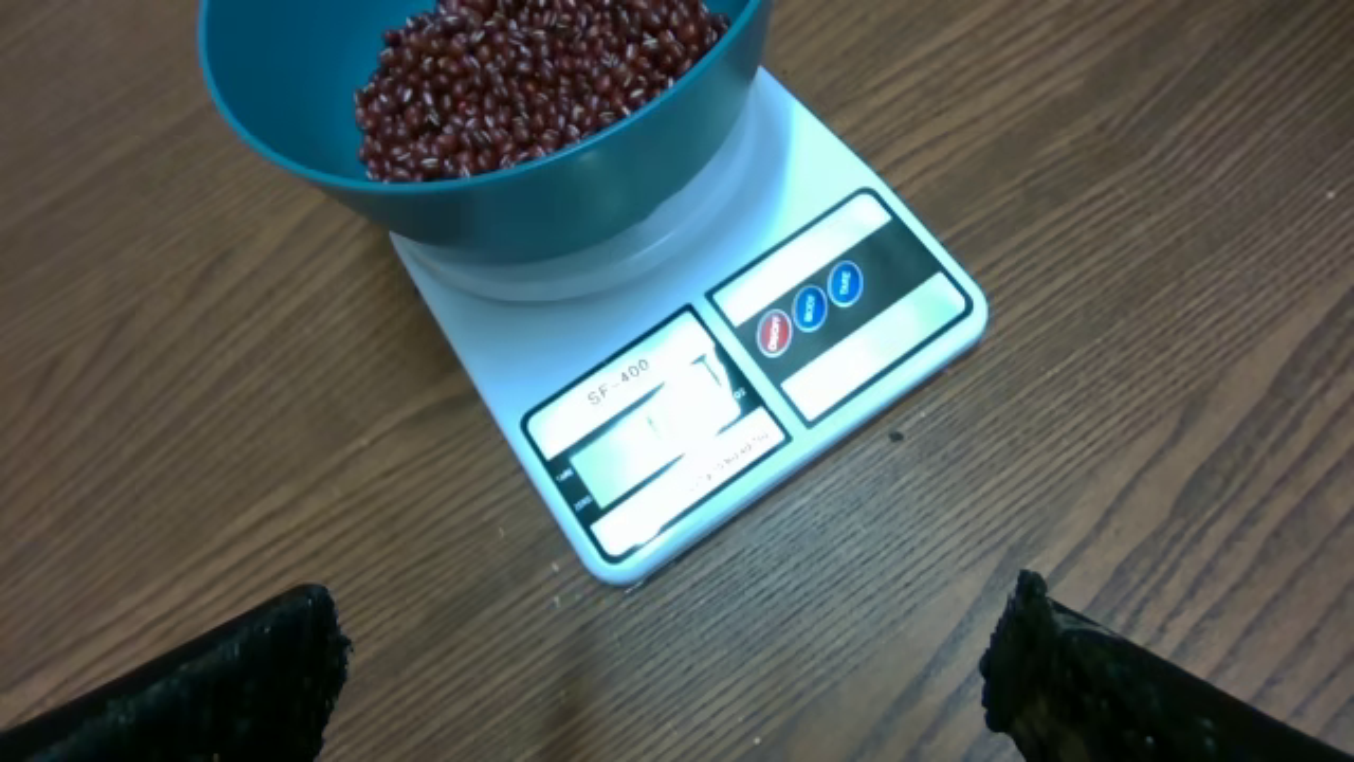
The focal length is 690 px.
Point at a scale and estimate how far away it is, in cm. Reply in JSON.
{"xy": [680, 356], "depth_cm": 22.2}
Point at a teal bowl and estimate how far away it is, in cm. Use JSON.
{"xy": [288, 51], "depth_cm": 21.7}
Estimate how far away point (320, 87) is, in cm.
22.7
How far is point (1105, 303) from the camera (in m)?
0.229
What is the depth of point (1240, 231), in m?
0.231
